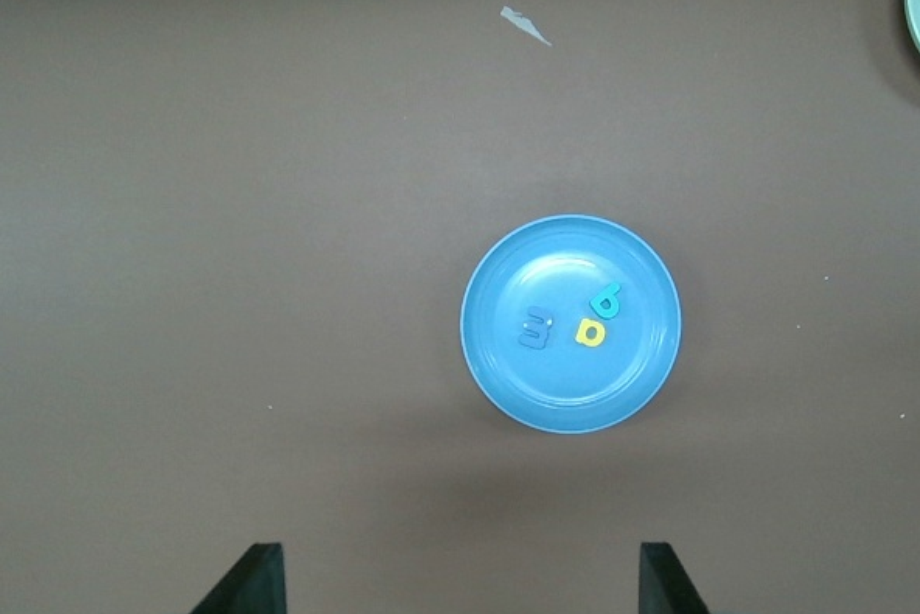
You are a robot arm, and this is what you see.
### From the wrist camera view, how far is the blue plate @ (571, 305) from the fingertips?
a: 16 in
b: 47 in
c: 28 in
a

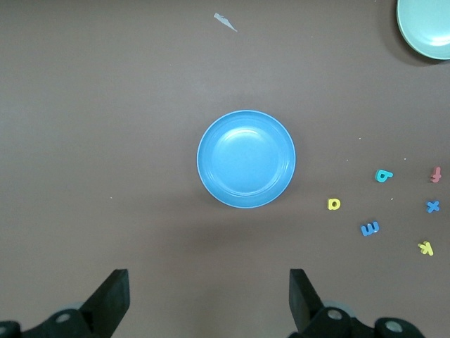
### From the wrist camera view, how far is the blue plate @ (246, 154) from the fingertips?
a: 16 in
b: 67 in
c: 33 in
a

